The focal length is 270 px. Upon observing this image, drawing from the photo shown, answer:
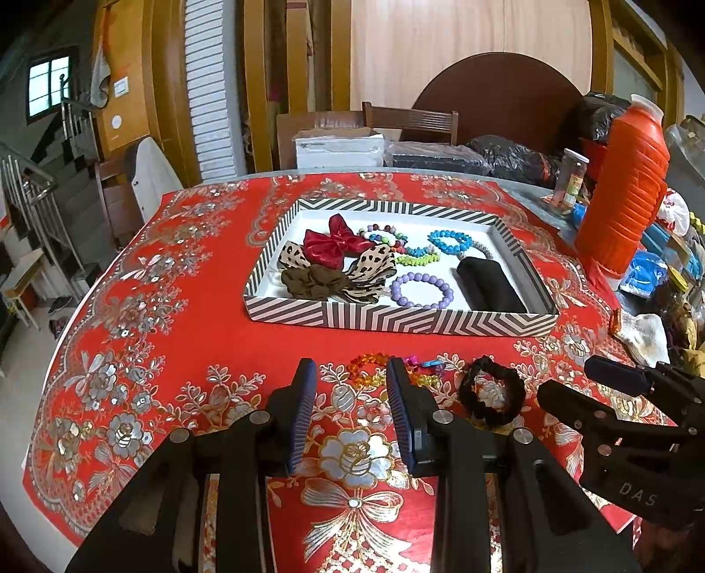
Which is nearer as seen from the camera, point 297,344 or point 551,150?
point 297,344

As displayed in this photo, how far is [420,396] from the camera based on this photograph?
91mm

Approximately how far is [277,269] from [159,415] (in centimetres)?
21.8

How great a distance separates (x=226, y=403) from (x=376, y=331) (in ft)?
0.512

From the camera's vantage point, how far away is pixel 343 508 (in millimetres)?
144

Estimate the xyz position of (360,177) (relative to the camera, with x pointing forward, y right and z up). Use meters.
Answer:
(0.586, 0.018, 0.274)

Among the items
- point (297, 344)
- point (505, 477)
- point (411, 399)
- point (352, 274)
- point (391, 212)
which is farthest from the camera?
point (391, 212)

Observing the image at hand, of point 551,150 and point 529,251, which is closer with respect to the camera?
point 529,251

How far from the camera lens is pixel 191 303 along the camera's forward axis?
0.288 m

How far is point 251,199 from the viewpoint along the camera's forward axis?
513 millimetres

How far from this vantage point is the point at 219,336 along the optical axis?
0.832 feet

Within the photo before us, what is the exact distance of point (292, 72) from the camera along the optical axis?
2.586 ft

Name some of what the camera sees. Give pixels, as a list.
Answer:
- coloured bead bracelet (362,362)

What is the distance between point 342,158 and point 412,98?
0.646 m

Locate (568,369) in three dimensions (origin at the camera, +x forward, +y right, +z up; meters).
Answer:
(0.219, 0.235, -0.080)

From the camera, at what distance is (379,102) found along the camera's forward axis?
1001mm

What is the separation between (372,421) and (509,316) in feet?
0.528

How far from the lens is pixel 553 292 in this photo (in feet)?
1.018
